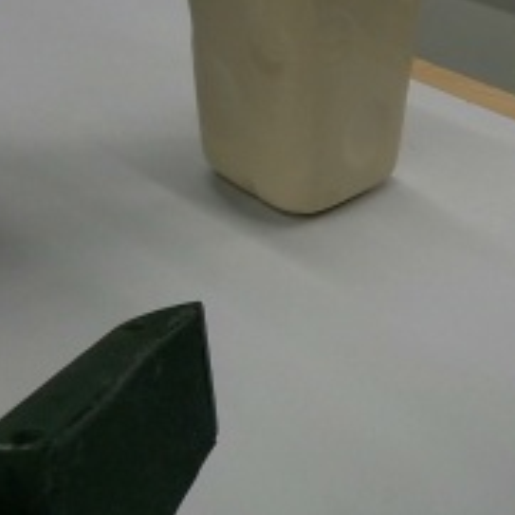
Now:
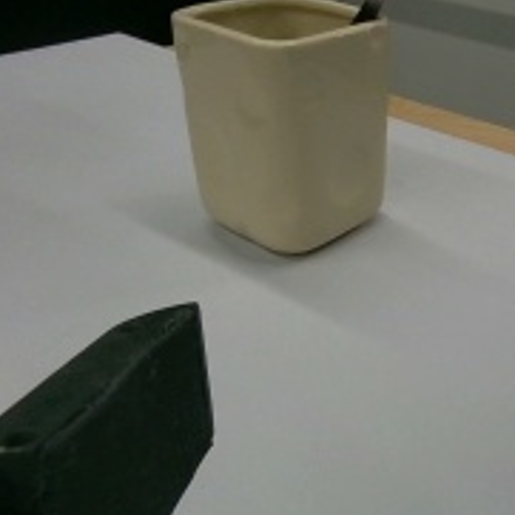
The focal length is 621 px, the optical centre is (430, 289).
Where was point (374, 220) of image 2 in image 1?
[385, 184]
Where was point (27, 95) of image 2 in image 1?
[12, 19]
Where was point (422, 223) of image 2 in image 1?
[435, 191]
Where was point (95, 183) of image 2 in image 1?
[86, 121]
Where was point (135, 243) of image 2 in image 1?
[129, 190]
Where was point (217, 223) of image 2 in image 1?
[218, 175]
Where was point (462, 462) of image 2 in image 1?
[477, 450]
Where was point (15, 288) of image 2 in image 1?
out of view
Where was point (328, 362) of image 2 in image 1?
[336, 334]
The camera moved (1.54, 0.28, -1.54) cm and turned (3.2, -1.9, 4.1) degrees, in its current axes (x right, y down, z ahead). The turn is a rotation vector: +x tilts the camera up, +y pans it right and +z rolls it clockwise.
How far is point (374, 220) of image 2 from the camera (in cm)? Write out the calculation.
Match in image 1: (385, 184)
Lens distortion: small
With the camera's turn undone = (385, 184) rotated by (-3.2, 1.9, -4.1) degrees = (400, 222)
Parallax in x = 400 − 374 = 26 px
Pixels from centre = 400 − 430 = -30 px
Depth = (focal length × move right − pixels from centre × move ahead) / parallax = (621 × 1.54 − (-30) × (-1.54)) / 26 = (956.34 − 46.2) / 26 = 910.14 / 26 = 35.0 cm
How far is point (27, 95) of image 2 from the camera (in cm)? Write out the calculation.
Match in image 1: (12, 19)
Lens distortion: too large to triangulate
Depth ≈ 47.5 cm
